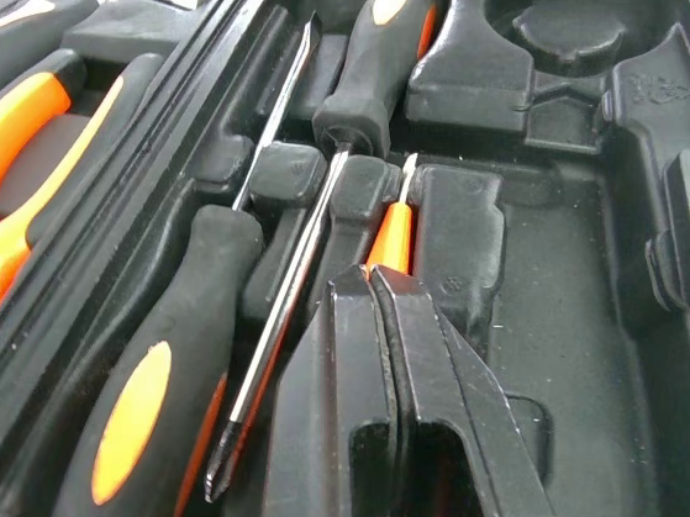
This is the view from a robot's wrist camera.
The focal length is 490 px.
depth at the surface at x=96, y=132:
0.129 m
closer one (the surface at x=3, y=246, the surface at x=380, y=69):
The surface at x=3, y=246
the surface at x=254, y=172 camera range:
0.122 m
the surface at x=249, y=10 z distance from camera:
0.157 m
